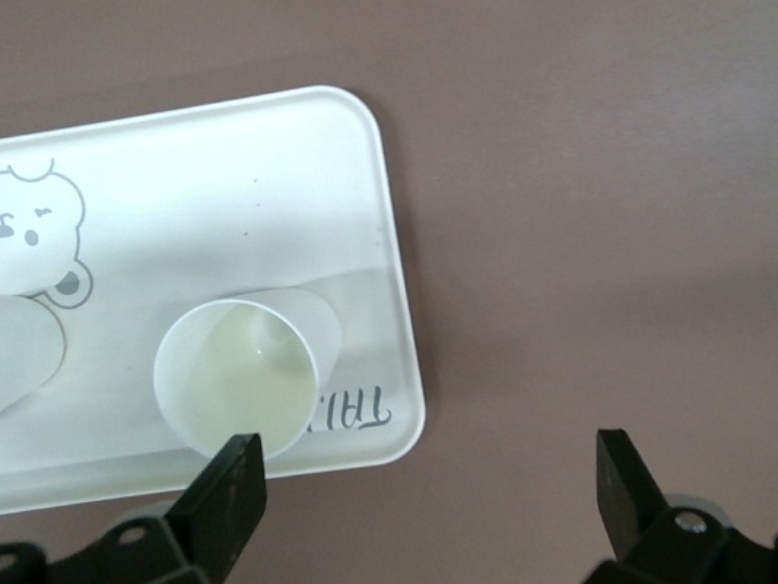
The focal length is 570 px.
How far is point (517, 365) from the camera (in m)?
0.34
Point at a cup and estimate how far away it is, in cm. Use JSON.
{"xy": [245, 364], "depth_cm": 33.7}
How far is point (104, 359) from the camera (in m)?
0.34
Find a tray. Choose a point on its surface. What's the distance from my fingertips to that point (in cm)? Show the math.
Where the fingertips would meet: at (430, 441), depth ≈ 16.4 cm
Tray: at (183, 208), depth ≈ 33.1 cm
Forward = object depth - fingertip depth = 33.1 - 16.4 = 16.7 cm
Right of the fingertips ≈ -15.7 cm
Down from the fingertips ≈ -7.6 cm
Total distance = √(forward² + right² + down²) = √(16.7² + (-15.7)² + (-7.6)²) = 24.1 cm
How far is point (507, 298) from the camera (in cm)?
33.3
